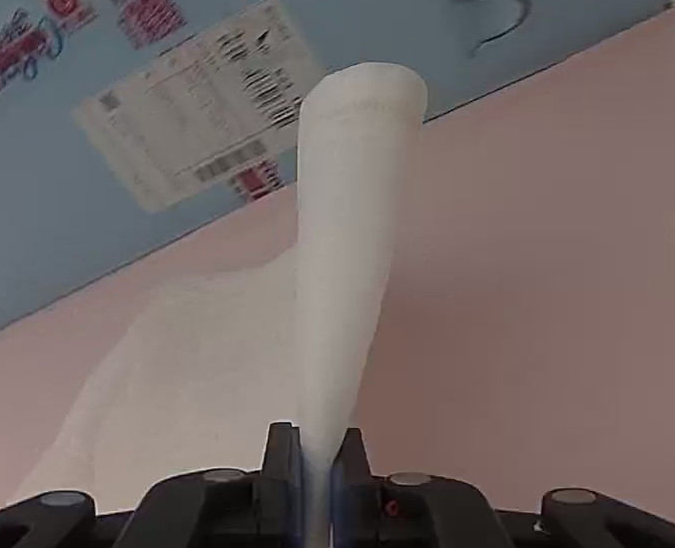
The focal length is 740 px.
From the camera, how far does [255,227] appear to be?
0.376 metres

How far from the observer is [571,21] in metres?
0.328

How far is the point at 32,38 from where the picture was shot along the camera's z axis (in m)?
0.349

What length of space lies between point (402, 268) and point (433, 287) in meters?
0.022

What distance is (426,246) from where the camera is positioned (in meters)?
0.295

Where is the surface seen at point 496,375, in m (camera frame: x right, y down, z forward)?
(0.049, 0.031, 0.229)

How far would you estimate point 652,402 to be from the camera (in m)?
0.190

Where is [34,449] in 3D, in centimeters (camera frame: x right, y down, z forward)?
(-14.8, 8.7, 34.1)

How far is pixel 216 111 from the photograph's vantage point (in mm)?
372

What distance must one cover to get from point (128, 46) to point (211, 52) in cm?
4.3

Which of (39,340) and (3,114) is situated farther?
(39,340)

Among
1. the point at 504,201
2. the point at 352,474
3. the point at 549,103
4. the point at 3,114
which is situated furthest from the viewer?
the point at 3,114

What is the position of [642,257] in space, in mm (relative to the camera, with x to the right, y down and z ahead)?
(99, -5, 228)

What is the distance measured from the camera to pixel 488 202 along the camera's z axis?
0.293m

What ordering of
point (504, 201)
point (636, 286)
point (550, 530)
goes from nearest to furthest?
point (550, 530) → point (636, 286) → point (504, 201)

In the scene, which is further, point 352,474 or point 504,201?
point 504,201

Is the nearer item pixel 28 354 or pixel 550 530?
pixel 550 530

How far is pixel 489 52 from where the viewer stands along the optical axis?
13.47 inches

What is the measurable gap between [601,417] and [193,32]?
0.849ft

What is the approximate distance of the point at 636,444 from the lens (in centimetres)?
18.4

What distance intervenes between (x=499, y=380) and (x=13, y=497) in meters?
0.208

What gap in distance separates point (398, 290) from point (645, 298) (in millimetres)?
98

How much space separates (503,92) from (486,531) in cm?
29.4
